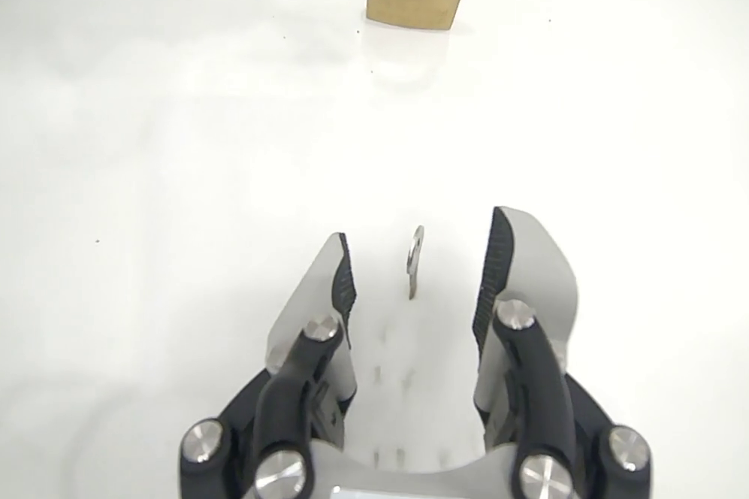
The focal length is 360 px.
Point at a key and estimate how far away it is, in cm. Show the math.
Pixel: (415, 261)
Endpoints: (408, 299), (418, 225)
Apparent size = √((418 − 408)² + (299 − 225)²) = 75 px
Actual size ≈ 3.2 cm
Distance = focal length × actual size ÷ apparent size = 360 × 3.2 ÷ 75 = 15.4 cm
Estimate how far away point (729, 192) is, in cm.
19.0
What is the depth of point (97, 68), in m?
0.16
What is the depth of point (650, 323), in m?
0.17
